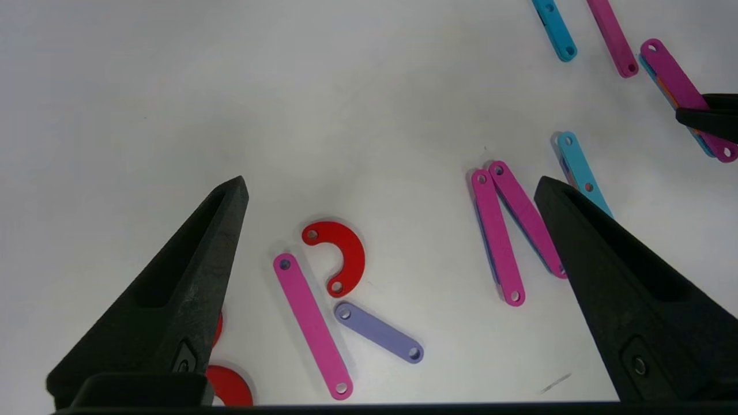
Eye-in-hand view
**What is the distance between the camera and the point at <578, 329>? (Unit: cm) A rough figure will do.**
36cm

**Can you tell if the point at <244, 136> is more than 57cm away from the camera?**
Nope

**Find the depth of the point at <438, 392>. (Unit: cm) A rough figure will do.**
33cm

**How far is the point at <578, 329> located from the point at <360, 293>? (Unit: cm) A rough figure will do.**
22cm

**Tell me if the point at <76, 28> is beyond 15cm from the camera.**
Yep

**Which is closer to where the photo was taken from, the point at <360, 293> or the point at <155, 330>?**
The point at <155, 330>

